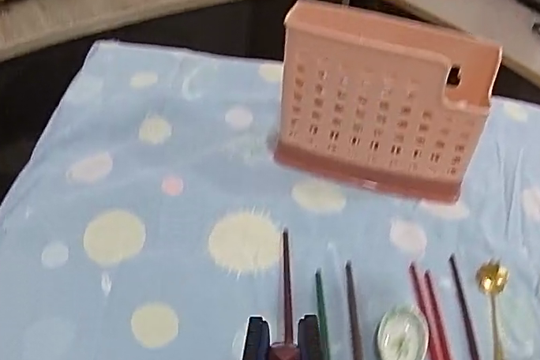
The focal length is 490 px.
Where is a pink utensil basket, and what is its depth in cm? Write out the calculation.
Position in the image: (384, 99)
Opposite edges: (283, 79), (483, 125)
Apparent span = sqrt((483 - 283)^2 + (125 - 79)^2) = 205 px
True span ≈ 17.9 cm
Distance from the camera = focal length * true span / apparent span = 490 * 17.9 / 205 = 42.8 cm
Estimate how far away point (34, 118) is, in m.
0.869
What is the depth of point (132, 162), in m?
0.442
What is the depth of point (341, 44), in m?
0.371
